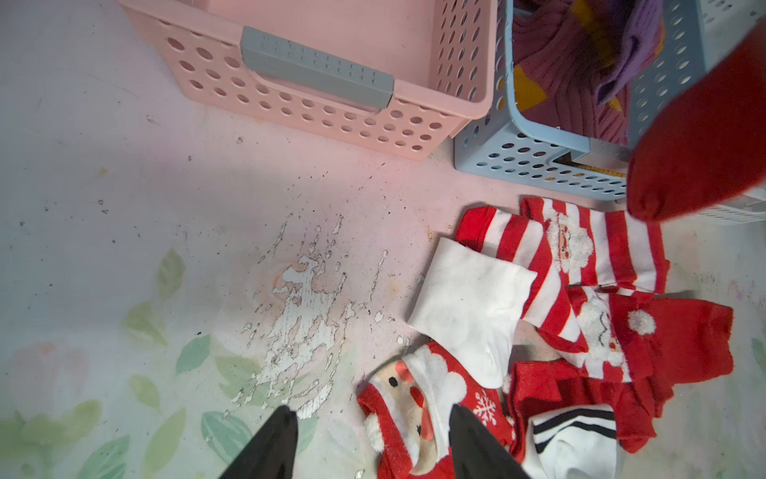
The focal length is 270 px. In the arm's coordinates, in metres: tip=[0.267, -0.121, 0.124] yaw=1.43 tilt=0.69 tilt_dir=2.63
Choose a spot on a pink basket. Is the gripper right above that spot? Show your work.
Pink basket: at (429, 42)
Spot straight below the gripper: (331, 351)
Gap right in the picture: about 0.087 m
Gap up in the picture: about 0.269 m
Picture right, in the arm's axes = (cos(yaw), sin(yaw)) = (cos(1.43), sin(1.43)) = (0.140, 0.990)
Picture up, in the arm's axes = (-sin(yaw), cos(yaw)) = (-0.990, 0.140)
Move = gap right * picture right + gap up * picture up = 0.087 * (0.140, 0.990) + 0.269 * (-0.990, 0.140) = (-0.254, 0.124) m
Target = tip + move = (0.267, -0.121) + (-0.254, 0.124) = (0.013, 0.003) m
Distance to move = sqrt((-0.254)^2 + 0.124^2) = 0.283 m
Lined up (within 0.02 m)? 0.283 >= 0.02, so no
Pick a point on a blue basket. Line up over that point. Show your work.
Blue basket: at (509, 148)
Spot straight below the gripper: (331, 351)
Gap right in the picture: about 0.125 m
Gap up in the picture: about 0.143 m
Picture right, in the arm's axes = (cos(yaw), sin(yaw)) = (cos(1.43), sin(1.43)) = (0.140, 0.990)
Picture up, in the arm's axes = (-sin(yaw), cos(yaw)) = (-0.990, 0.140)
Move = gap right * picture right + gap up * picture up = 0.125 * (0.140, 0.990) + 0.143 * (-0.990, 0.140) = (-0.124, 0.144) m
Target = tip + move = (0.267, -0.121) + (-0.124, 0.144) = (0.143, 0.023) m
Distance to move = sqrt((-0.124)^2 + 0.144^2) = 0.190 m
Lined up already (within 0.02 m)? 0.190 >= 0.02, so no
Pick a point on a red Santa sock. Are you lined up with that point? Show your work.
Red Santa sock: at (607, 250)
Spot straight below the gripper: (331, 351)
Gap right in the picture: about 0.276 m
Gap up in the picture: about 0.083 m
Picture right, in the arm's axes = (cos(yaw), sin(yaw)) = (cos(1.43), sin(1.43)) = (0.140, 0.990)
Picture up, in the arm's axes = (-sin(yaw), cos(yaw)) = (-0.990, 0.140)
Move = gap right * picture right + gap up * picture up = 0.276 * (0.140, 0.990) + 0.083 * (-0.990, 0.140) = (-0.044, 0.285) m
Target = tip + move = (0.267, -0.121) + (-0.044, 0.285) = (0.223, 0.164) m
Distance to move = sqrt((-0.044)^2 + 0.285^2) = 0.288 m
Lined up (within 0.02 m)? 0.288 >= 0.02, so no
